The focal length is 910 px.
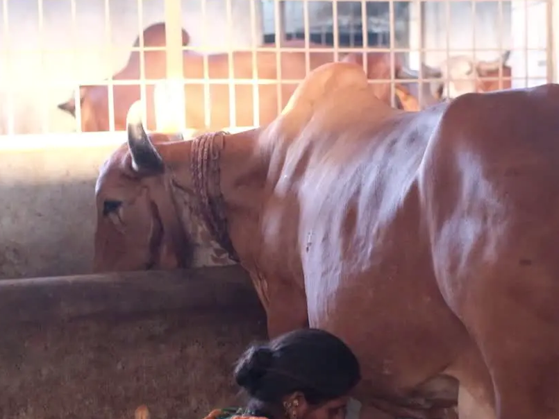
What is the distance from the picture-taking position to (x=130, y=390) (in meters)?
3.08

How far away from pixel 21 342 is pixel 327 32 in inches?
282

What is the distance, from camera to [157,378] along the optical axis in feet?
10.2

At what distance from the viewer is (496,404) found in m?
1.85

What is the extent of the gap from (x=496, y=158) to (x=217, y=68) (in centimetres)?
458

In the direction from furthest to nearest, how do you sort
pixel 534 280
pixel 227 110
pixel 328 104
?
pixel 227 110 → pixel 328 104 → pixel 534 280

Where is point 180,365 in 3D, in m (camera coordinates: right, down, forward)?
(-0.34, 0.53, 3.10)

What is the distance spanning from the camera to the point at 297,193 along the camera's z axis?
2.85 m

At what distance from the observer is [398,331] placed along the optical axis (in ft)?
6.92

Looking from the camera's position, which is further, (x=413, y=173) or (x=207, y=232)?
(x=207, y=232)

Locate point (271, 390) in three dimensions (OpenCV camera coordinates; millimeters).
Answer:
(-16, 390, 1957)

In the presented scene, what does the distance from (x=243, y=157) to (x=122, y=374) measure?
852mm

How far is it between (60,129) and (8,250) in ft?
14.4

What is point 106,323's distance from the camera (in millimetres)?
3044

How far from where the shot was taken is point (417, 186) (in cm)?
206

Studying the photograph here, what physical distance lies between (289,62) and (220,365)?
11.6 feet

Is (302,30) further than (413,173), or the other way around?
(302,30)

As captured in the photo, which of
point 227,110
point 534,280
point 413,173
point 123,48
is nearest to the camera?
point 534,280

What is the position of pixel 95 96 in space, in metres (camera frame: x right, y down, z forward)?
(-1.34, -0.83, 6.61)

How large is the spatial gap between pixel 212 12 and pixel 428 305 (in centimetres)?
779

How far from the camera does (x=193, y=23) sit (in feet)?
30.8

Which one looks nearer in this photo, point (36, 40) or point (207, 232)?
point (207, 232)

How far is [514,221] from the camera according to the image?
178cm
